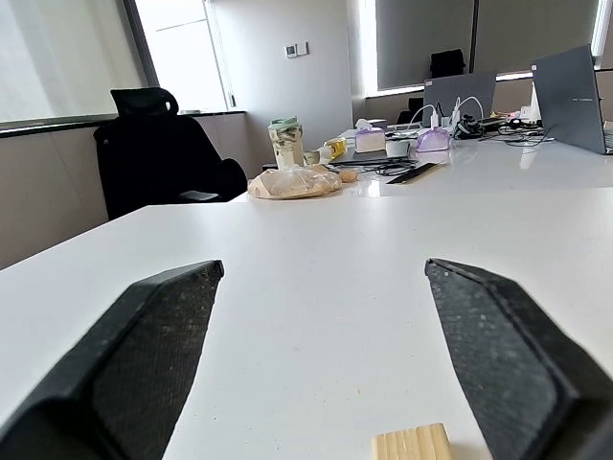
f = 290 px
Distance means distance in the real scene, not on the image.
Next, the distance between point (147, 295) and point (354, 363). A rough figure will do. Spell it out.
Seventeen centimetres

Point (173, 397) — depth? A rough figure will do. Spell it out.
Seven centimetres

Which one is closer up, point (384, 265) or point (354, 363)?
Point (354, 363)

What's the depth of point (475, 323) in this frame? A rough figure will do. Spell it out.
Seven centimetres

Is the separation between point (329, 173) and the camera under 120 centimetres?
Yes

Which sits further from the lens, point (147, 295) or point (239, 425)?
Point (239, 425)

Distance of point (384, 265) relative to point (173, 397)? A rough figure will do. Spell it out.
Twenty-eight centimetres

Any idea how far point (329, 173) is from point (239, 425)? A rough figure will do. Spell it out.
Fifty-four centimetres

